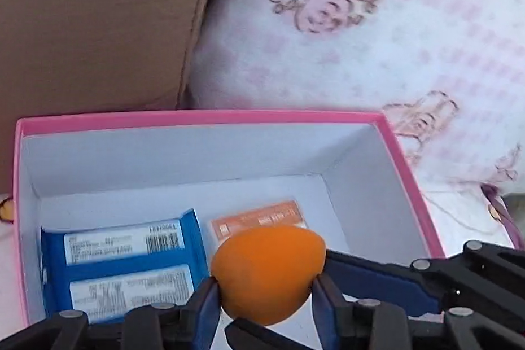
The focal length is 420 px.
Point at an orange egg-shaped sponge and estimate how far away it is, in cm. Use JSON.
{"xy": [264, 268], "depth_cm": 14.2}
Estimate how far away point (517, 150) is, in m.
0.467
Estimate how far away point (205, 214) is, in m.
0.358
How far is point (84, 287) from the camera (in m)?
0.275
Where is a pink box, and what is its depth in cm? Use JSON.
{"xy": [85, 172], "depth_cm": 29.3}
